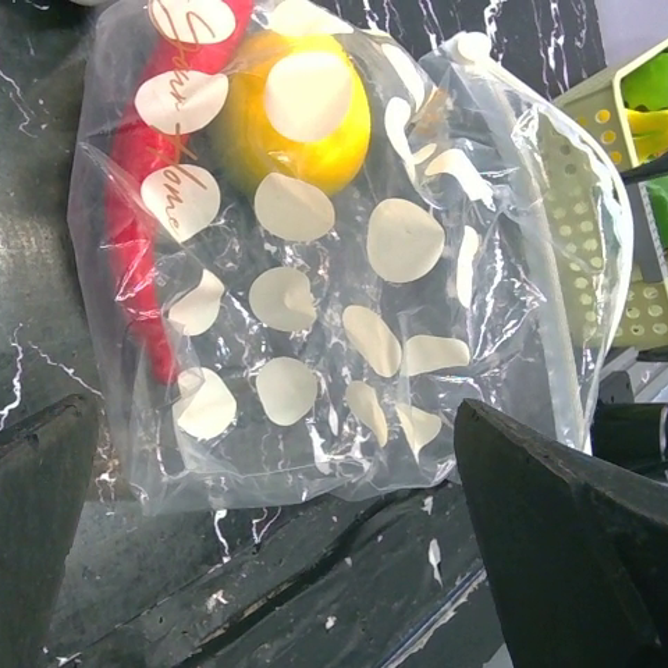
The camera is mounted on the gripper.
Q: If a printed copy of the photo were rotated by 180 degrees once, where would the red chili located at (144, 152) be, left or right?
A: right
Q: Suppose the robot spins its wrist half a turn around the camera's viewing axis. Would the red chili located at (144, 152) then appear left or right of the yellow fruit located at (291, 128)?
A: right
